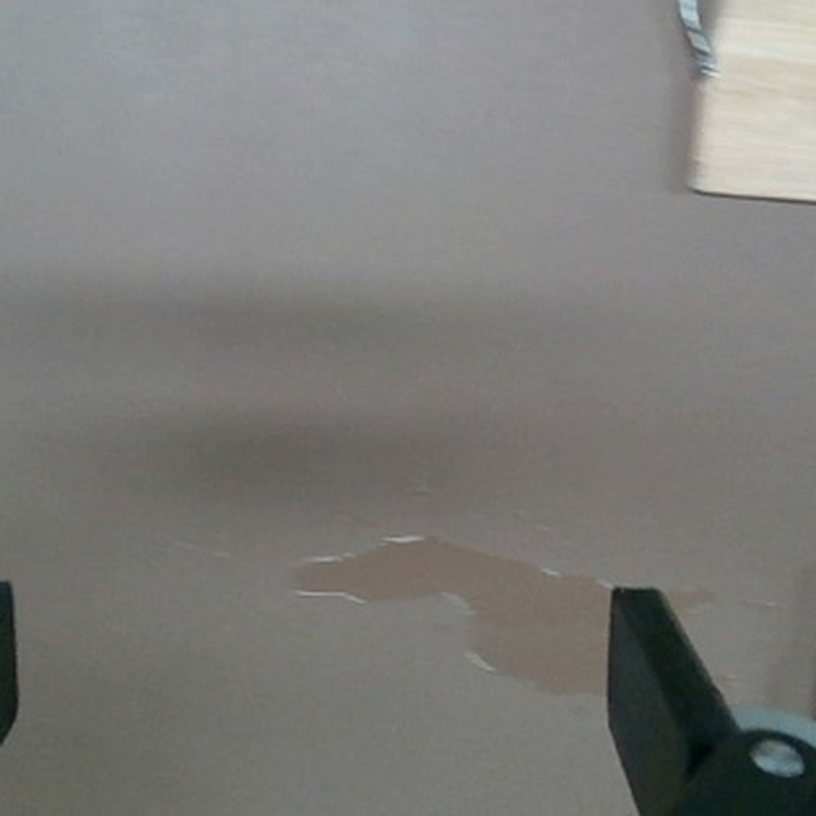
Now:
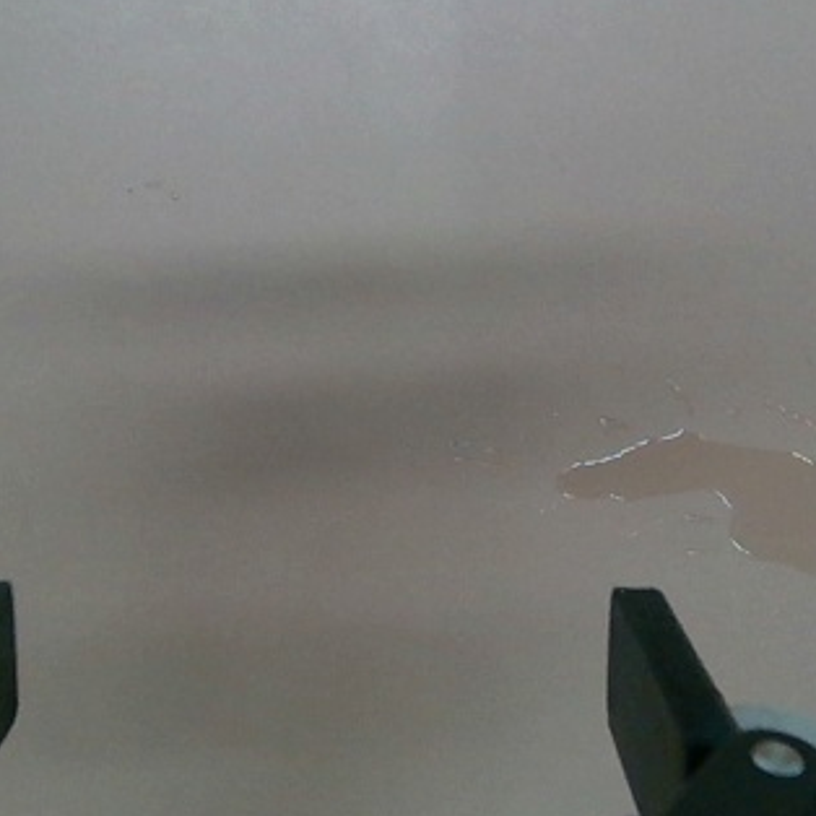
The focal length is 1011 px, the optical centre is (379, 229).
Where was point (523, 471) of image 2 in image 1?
[254, 564]
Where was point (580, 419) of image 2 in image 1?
[319, 513]
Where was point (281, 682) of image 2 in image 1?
out of view
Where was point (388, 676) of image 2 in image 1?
[89, 777]
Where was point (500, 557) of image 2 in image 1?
[222, 654]
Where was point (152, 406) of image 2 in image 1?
out of view
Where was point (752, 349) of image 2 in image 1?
[502, 454]
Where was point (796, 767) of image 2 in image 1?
on the gripper
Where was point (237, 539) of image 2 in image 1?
out of view
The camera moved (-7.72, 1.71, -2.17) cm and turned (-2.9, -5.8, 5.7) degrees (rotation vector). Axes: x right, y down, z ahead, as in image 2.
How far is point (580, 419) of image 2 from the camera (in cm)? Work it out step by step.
Match in image 1: (319, 513)
Lens distortion: small
Without the rotation = (319, 513) rotated by (2.9, 5.8, -5.7) degrees = (447, 458)
Disparity in x = 447 - 580 = -133 px
Pixels from centre = 447 - 379 = 68 px
Depth = (focal length * move right - pixels from centre * move ahead) / disparity = (1011 * (-7.72) - 68 * (-2.17)) / (-133) = (-7804.92 - (-147.56)) / (-133) = -7657.36 / (-133) = 57.6 cm
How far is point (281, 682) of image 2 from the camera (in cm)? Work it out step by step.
Match in image 1: out of view, so can't triangulate
Depth by eye ≈ 58.2 cm
